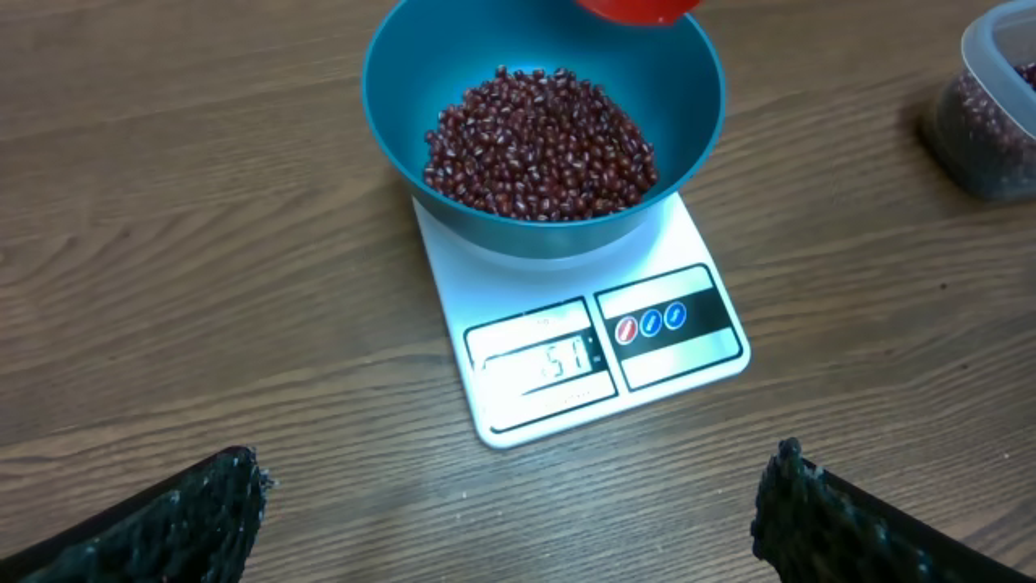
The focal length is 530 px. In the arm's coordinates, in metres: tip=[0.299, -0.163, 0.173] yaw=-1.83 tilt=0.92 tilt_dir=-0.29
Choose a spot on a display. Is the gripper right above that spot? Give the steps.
Display: pixel (546, 365)
Spot straight below the gripper: (500, 525)
Gap right in the picture ~ 0.021 m
Gap up in the picture ~ 0.075 m
Picture right, in the arm's axes = (cos(yaw), sin(yaw)) = (cos(-1.83), sin(-1.83)) = (-0.256, -0.967)
Picture up, in the arm's axes = (-sin(yaw), cos(yaw)) = (0.967, -0.256)
Move = gap right * picture right + gap up * picture up = 0.021 * (-0.256, -0.967) + 0.075 * (0.967, -0.256) = (0.067, -0.040) m
Goal = tip + move = (0.299, -0.163) + (0.067, -0.040) = (0.366, -0.203) m
Distance to move = sqrt(0.067**2 + (-0.040)**2) = 0.078 m
Lined up (within 0.02 m)? 0.078 >= 0.02, so no
